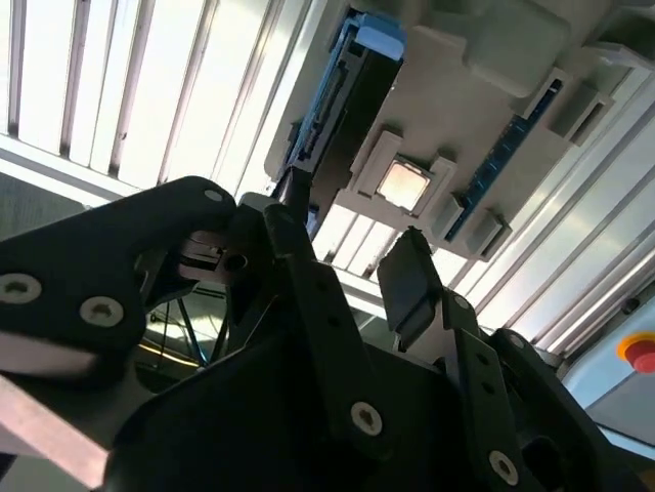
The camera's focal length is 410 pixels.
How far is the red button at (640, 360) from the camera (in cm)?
37.0
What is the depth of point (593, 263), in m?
0.373
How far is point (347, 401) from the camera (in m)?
0.065
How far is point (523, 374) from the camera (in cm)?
10.6
